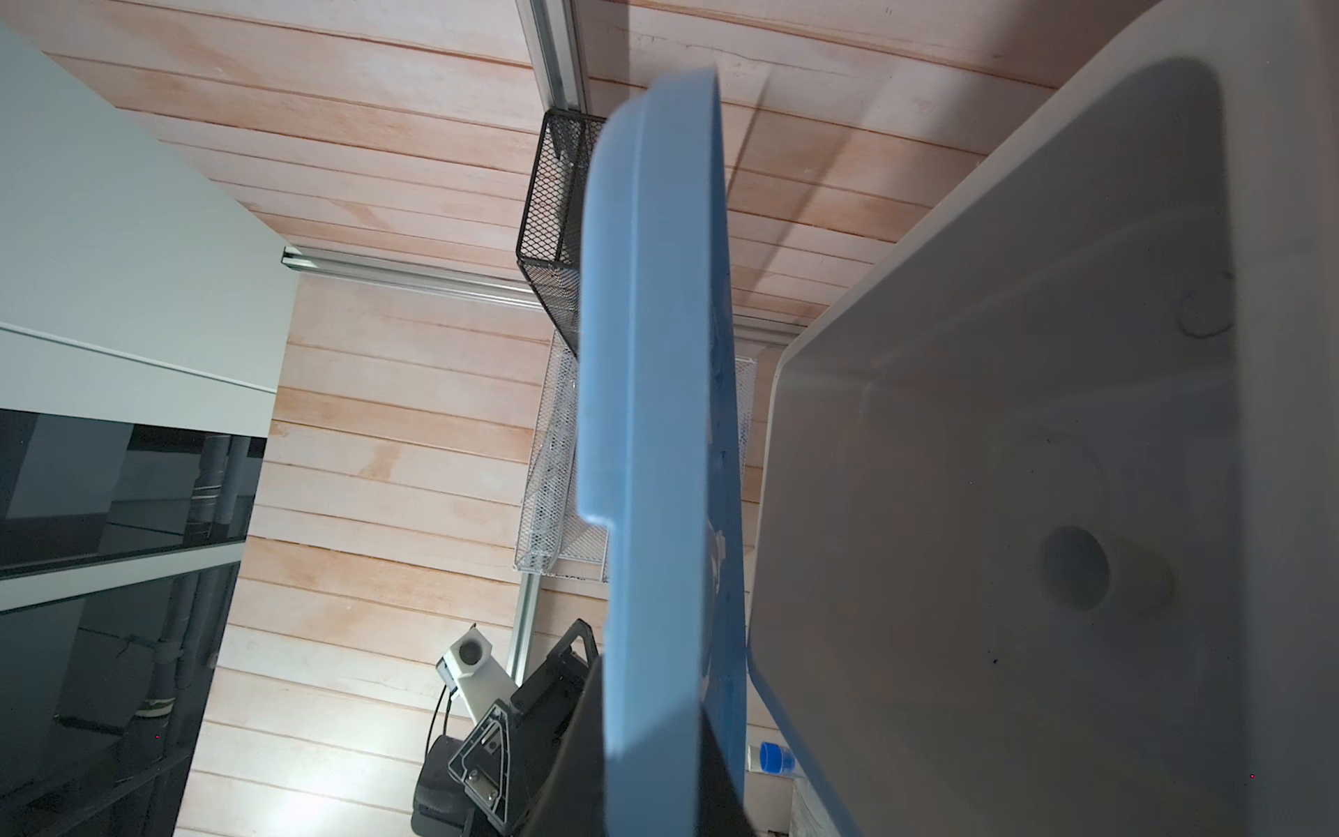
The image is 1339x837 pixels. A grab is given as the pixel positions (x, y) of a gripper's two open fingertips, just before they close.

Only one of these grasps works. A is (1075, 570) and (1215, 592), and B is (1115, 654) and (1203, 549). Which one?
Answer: B

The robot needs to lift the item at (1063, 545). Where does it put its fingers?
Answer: [[1126, 511], [1127, 648]]

